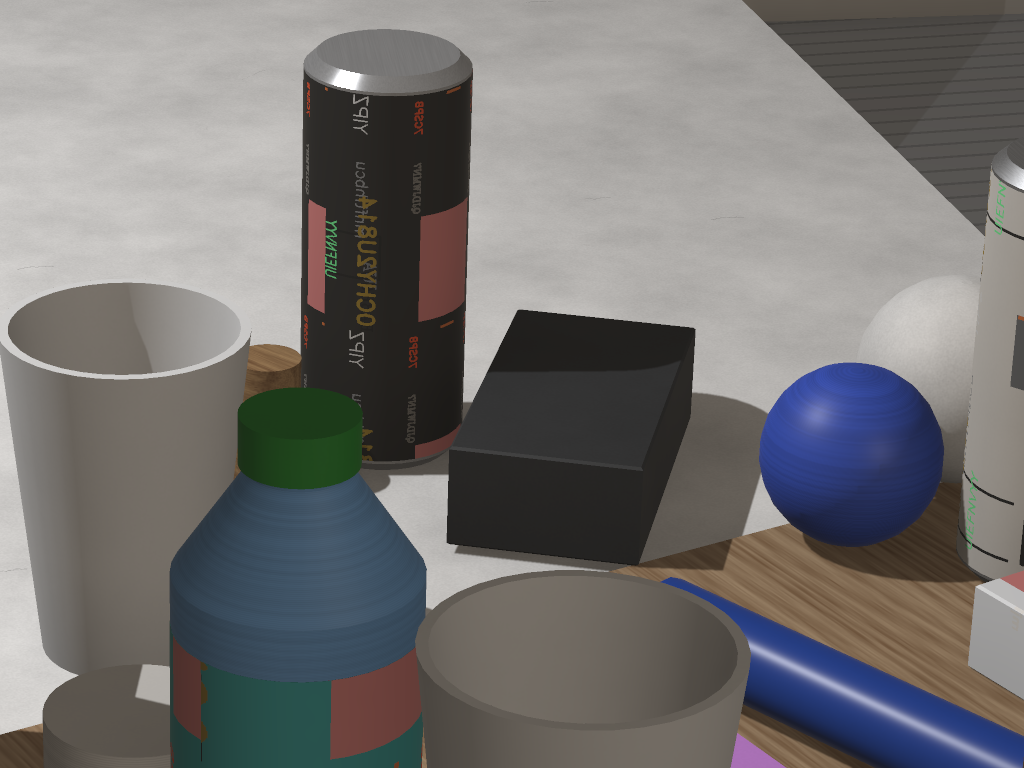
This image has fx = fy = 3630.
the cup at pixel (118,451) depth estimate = 997 mm
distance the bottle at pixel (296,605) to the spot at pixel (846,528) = 286 mm
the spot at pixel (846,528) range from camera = 1100 mm
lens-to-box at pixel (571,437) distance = 1111 mm
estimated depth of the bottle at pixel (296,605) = 859 mm
